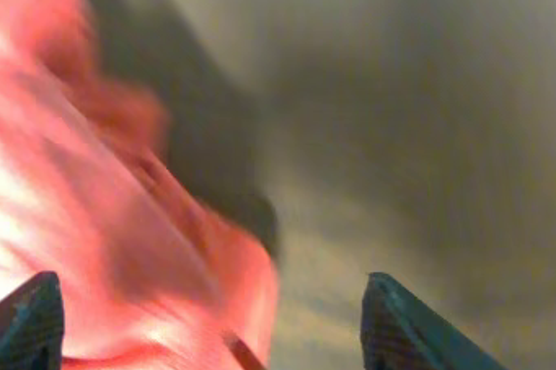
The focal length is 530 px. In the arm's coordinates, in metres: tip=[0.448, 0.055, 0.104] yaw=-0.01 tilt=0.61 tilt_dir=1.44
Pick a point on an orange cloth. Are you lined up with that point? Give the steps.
Orange cloth: pixel (72, 206)
Going straight down, the gripper lands at: (189, 262)
Gap right in the image ≈ -0.038 m
Gap up in the image ≈ 0.021 m
Image right, in the arm's axes = (cos(yaw), sin(yaw)) = (cos(-0.01), sin(-0.01)) = (1.000, -0.010)
Image up, in the arm's axes = (-sin(yaw), cos(yaw)) = (0.010, 1.000)
Move = gap right × image right + gap up × image up = -0.038 × (1.000, -0.010) + 0.021 × (0.010, 1.000) = (-0.038, 0.021) m
Target = tip + move = (0.448, 0.055) + (-0.038, 0.021) = (0.410, 0.076) m
Distance to move = √((-0.038)² + 0.021²) = 0.043 m
Lined up (within 0.02 m)? 0.043 ≥ 0.02, so no
